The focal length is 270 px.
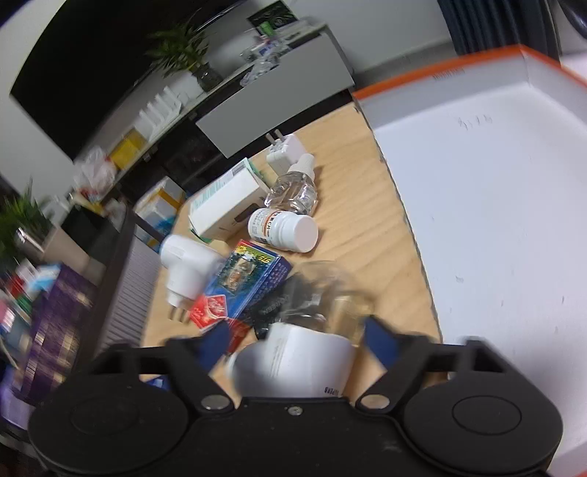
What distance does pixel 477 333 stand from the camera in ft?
0.391

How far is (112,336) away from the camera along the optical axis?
370mm

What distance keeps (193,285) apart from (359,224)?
6.11 inches

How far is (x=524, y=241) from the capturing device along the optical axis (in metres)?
0.126

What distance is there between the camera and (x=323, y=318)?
0.416 feet

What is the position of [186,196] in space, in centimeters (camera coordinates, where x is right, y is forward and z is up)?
(-52.3, 120.9, 28.9)

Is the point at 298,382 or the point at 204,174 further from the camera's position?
the point at 204,174

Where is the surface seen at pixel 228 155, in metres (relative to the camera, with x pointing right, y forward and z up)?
(-0.281, 1.044, 0.419)

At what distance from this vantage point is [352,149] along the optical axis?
27.5 cm

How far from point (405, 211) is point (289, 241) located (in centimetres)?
9.1

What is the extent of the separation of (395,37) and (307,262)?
158.3 cm

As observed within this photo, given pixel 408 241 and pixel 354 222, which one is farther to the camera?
pixel 354 222

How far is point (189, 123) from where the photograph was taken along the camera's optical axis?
3.393 feet

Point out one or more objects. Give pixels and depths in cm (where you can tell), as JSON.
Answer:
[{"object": "clear bottle", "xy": [330, 294]}, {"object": "white box", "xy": [495, 206], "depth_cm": 15.0}]

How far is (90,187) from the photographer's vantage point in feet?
3.654

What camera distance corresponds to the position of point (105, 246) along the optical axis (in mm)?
428

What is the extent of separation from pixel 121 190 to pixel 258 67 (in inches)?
35.89

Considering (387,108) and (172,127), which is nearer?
(387,108)
